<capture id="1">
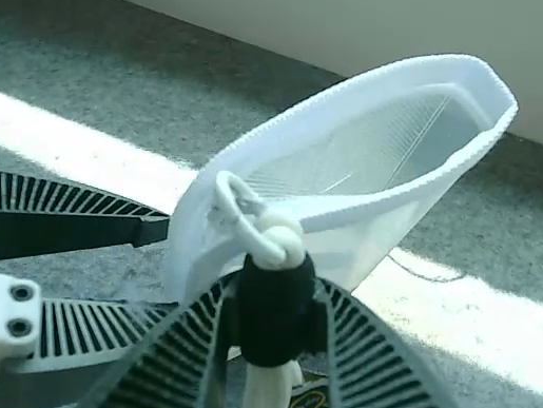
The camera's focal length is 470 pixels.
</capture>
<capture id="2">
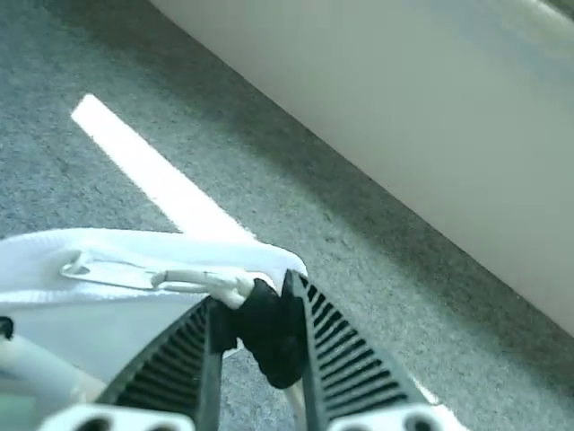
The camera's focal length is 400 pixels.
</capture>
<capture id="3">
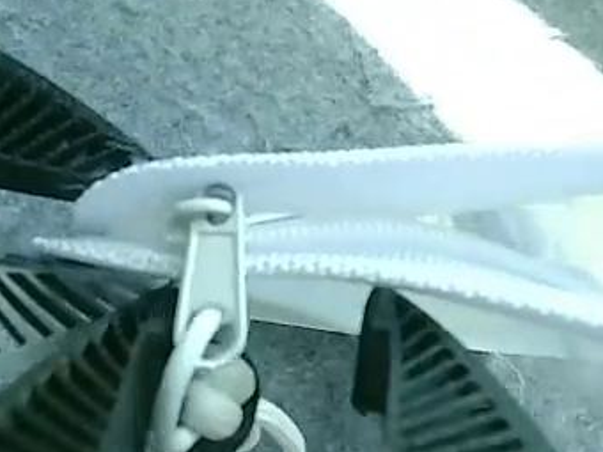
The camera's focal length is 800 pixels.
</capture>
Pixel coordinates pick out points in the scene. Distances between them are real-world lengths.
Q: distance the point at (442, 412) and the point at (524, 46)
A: 29.4 cm.
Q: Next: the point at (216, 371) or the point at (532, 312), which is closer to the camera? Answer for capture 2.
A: The point at (216, 371).
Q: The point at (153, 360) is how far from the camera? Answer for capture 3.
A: 11.7 cm.
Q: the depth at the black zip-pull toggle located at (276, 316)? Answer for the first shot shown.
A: 11.6 cm.
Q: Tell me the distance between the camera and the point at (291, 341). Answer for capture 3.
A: 30.9 cm.
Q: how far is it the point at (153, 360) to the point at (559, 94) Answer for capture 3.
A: 28.7 cm.
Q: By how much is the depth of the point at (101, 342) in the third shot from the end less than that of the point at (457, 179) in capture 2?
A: 33.8 cm.
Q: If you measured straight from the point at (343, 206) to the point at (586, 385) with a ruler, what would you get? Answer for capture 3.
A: 20.4 cm.
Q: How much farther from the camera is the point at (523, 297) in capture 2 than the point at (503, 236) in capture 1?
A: 8.8 cm.
